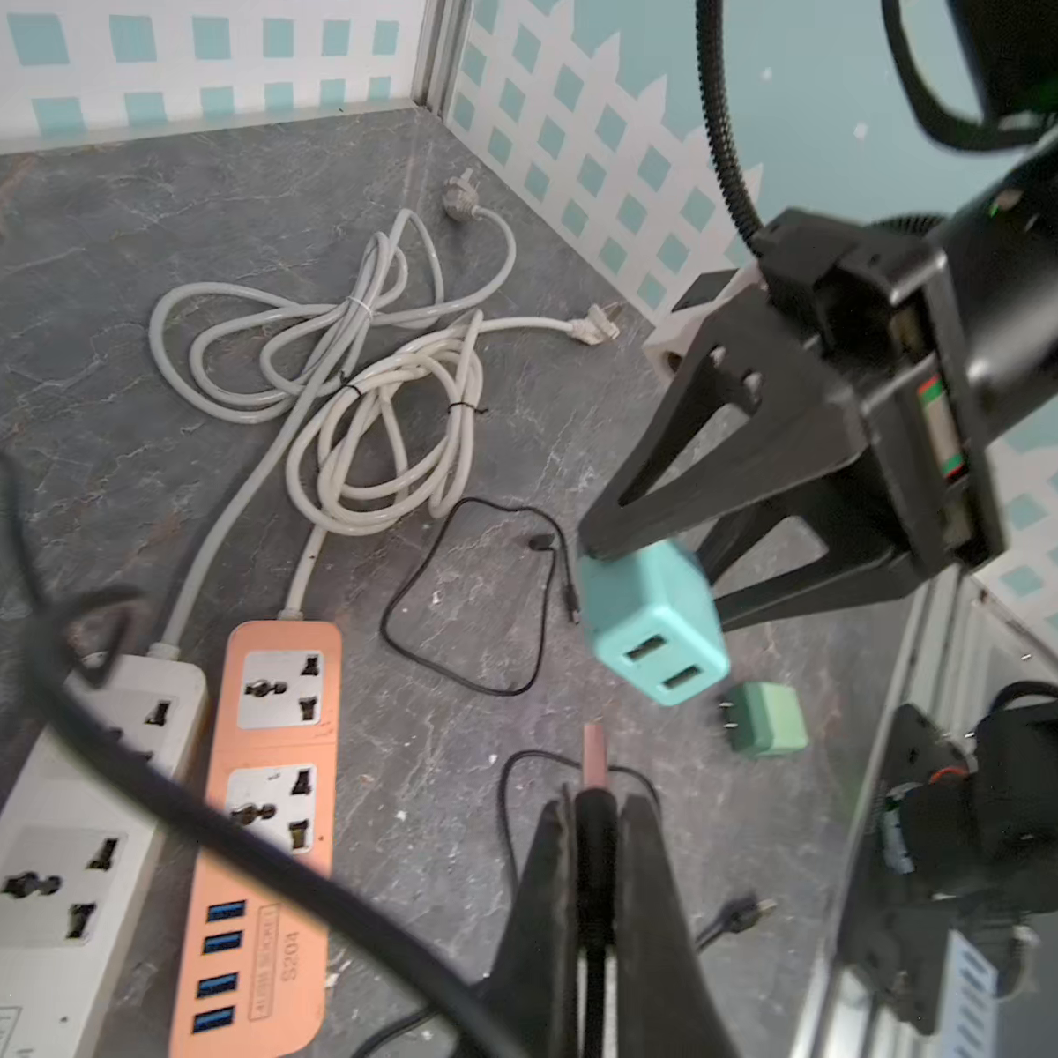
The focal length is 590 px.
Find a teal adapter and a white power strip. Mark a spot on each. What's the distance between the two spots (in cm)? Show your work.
Teal adapter: at (651, 614), depth ≈ 15.0 cm
White power strip: at (21, 972), depth ≈ 19.6 cm
Difference across the image ≈ 23.7 cm
Depth difference = 19.6 - 15.0 = 4.6 cm
Distance = sqrt(difference across the image^2 + depth difference^2) = sqrt(23.7^2 + 4.6^2) = 24.1 cm
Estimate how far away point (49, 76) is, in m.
0.415
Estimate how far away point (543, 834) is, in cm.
8.5
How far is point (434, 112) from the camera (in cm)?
68.3
